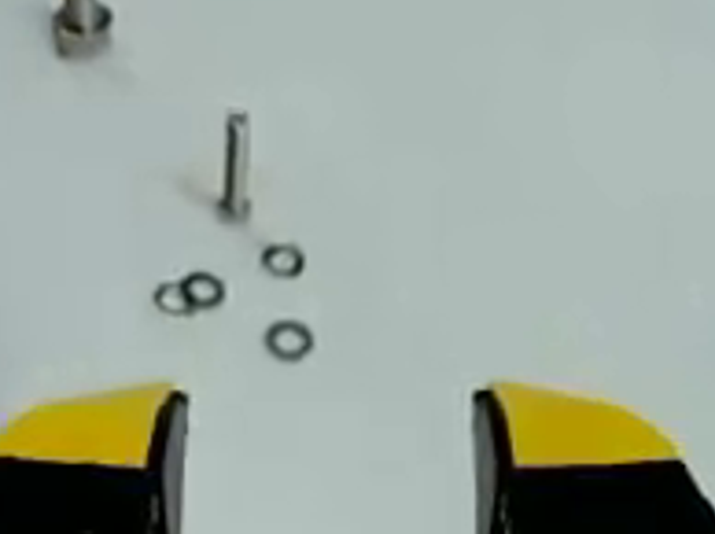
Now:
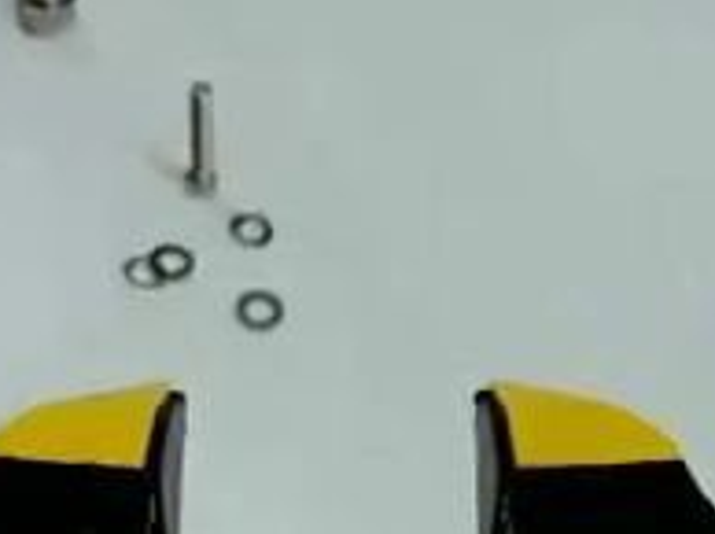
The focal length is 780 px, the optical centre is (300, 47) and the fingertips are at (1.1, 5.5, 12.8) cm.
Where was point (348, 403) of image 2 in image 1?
[369, 428]
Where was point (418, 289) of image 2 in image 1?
[442, 317]
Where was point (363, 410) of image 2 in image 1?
[382, 435]
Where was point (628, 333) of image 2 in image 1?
[644, 356]
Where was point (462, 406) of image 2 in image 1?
[462, 409]
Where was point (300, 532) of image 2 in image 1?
out of view
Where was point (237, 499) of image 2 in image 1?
[254, 520]
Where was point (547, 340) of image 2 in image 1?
[556, 352]
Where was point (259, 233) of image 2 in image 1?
[291, 264]
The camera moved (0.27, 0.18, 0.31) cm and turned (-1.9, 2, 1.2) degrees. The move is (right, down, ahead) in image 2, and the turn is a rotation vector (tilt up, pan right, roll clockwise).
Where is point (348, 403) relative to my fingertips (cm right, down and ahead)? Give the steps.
In image 1: (369, 428)
Lens distortion: too large to triangulate
Depth by eye ≈ 27.1 cm
Right of the camera ≈ 1.8 cm
Down from the camera ≈ 13.4 cm
Offset = (right, down, depth) - fingertips = (1.8, 13.4, 27.1) - (1.1, 5.5, 12.8) = (0.7, 7.9, 14.3) cm
Is that point where the fingertips would close? no
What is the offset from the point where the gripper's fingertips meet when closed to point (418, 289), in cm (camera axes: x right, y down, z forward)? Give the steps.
In image 1: (442, 317)
Lens distortion: too large to triangulate
Depth by eye ≈ 31.5 cm
Right of the camera ≈ 4.9 cm
Down from the camera ≈ 10.2 cm
Offset = (right, down, depth) - fingertips = (4.9, 10.2, 31.5) - (1.1, 5.5, 12.8) = (3.8, 4.7, 18.7) cm
Is that point where the fingertips would close? no
